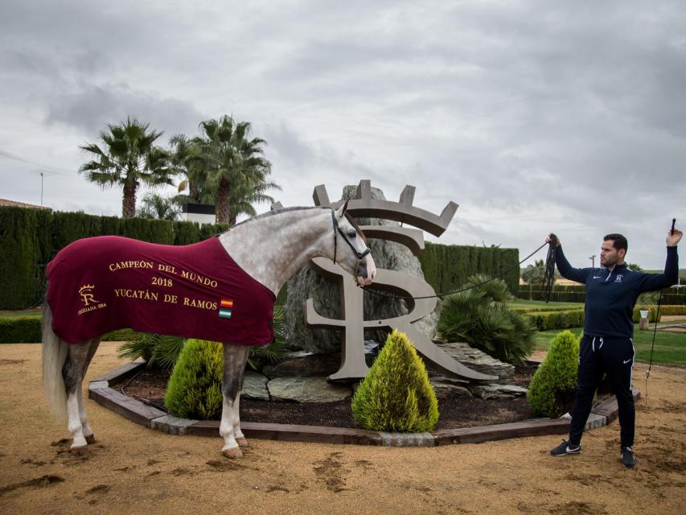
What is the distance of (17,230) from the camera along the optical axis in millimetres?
15742

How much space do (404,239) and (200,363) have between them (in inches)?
136

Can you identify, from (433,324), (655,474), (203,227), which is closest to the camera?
(655,474)

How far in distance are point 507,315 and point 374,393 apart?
4.90 meters

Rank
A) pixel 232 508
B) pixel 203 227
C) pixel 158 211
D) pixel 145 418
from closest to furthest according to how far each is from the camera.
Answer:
1. pixel 232 508
2. pixel 145 418
3. pixel 203 227
4. pixel 158 211

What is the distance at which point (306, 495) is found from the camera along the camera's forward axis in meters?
3.73

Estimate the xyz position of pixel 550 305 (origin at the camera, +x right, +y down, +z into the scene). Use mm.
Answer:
(11352, 2617, 28569)

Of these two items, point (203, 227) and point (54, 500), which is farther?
point (203, 227)

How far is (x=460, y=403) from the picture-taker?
6741 mm

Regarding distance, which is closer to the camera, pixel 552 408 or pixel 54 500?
pixel 54 500

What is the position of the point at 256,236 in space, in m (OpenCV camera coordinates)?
(-0.78, -0.19, 4.72)

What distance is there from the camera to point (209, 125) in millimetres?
29068

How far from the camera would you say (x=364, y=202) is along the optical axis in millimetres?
7359

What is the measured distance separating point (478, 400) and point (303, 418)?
254cm

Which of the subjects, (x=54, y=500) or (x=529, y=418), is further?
(x=529, y=418)

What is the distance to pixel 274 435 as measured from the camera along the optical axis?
199 inches

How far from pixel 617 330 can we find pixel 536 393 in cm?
185

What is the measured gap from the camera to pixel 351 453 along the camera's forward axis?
15.5ft

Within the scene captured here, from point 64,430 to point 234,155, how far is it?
24.9m

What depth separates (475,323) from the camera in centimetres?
887

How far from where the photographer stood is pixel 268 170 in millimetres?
31504

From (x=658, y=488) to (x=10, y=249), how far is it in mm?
17053

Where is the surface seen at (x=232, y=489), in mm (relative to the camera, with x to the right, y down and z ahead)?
(-799, 1683, 3790)
